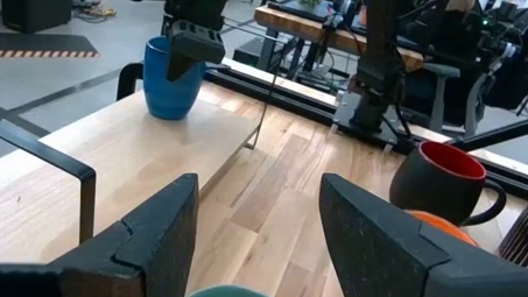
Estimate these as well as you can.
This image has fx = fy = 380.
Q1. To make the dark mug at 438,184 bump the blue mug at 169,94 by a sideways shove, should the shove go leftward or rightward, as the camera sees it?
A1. Leftward.

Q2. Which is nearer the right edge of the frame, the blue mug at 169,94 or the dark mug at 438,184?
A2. The dark mug.

